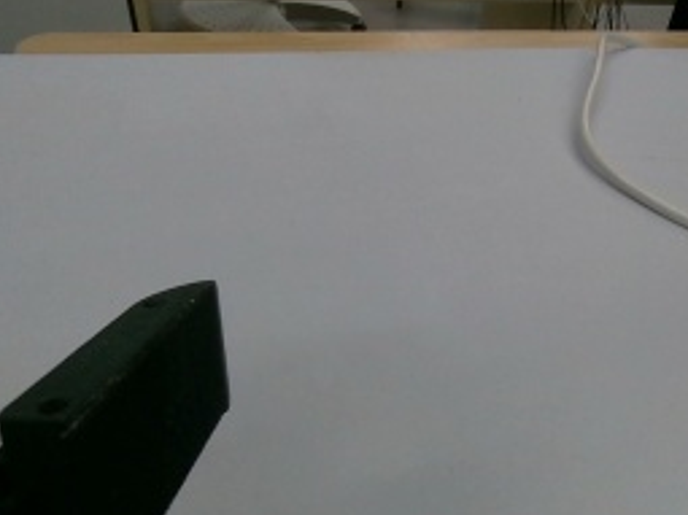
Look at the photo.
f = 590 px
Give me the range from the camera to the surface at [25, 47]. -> Depth: 45.4 centimeters.
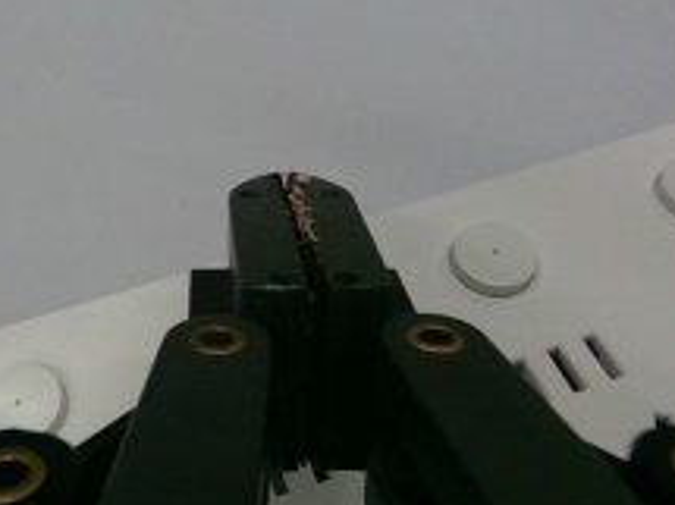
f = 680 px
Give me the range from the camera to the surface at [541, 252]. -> Depth: 12.8 centimeters.
